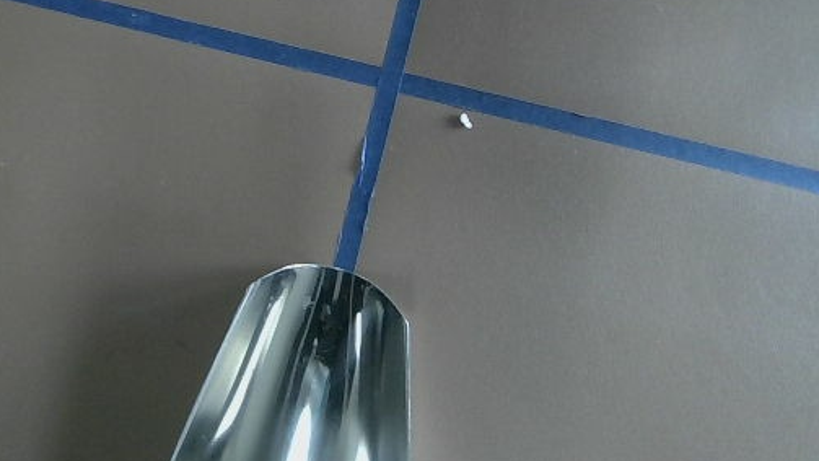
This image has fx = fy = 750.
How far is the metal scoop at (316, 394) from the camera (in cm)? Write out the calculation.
Physical size ≈ 8.7 cm
Edge pixels: (201, 394), (407, 394)
Size in the image = 407 − 201 = 206 px
Distance from the camera = focal length × physical size / size in the image = 750 × 8.7 / 206 = 31.7 cm
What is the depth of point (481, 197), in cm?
34.1
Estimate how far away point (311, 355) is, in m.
0.32
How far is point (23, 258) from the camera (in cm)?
33.8
